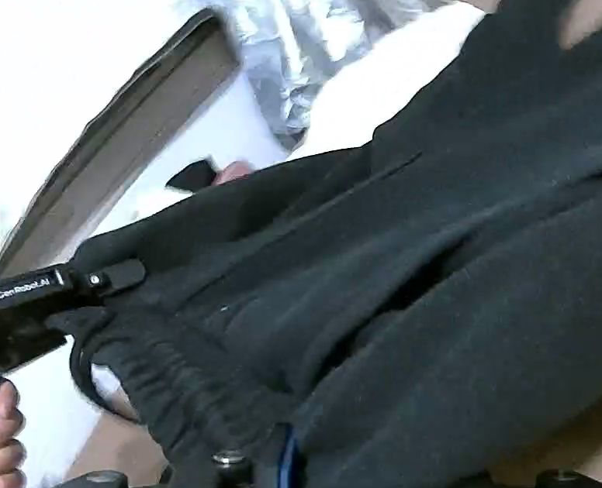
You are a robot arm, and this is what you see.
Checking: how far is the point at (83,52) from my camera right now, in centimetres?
About 123.3 cm from the camera.
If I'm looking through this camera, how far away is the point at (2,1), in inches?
It's 45.1 in away.
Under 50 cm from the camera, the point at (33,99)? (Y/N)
N
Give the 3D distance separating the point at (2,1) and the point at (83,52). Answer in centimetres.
Just about 24.9 cm.
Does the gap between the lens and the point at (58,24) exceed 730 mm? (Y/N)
Y
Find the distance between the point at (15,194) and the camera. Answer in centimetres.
Looks like 115.1 cm.
